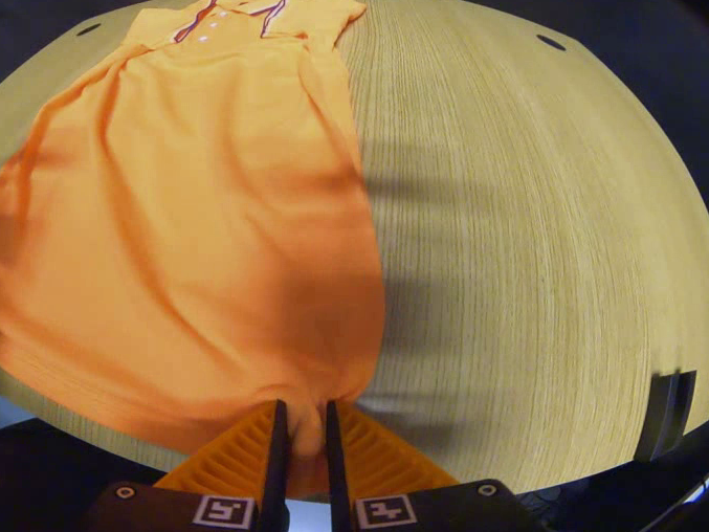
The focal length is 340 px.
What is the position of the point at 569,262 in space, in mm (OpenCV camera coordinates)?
(134, -3, 177)

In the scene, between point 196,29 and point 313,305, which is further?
point 196,29

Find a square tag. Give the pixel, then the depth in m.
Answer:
(223, 510), 0.057 m

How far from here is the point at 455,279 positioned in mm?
165

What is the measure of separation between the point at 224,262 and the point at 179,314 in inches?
1.43

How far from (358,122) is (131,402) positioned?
231 mm

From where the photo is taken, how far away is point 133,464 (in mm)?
113

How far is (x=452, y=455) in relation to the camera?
0.426 ft

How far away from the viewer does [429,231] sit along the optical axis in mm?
175

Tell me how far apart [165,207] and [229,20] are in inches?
12.45

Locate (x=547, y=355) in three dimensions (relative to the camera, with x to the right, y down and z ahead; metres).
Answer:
(0.105, 0.052, 0.152)

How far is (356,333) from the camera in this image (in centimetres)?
14.9

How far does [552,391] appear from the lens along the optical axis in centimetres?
14.5

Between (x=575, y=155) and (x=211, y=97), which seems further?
(x=575, y=155)

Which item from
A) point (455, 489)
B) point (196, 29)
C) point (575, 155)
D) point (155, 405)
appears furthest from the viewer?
point (196, 29)

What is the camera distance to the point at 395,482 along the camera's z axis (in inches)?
3.24

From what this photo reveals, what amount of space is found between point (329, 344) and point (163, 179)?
0.140m

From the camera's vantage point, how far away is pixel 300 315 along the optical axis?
0.484 feet
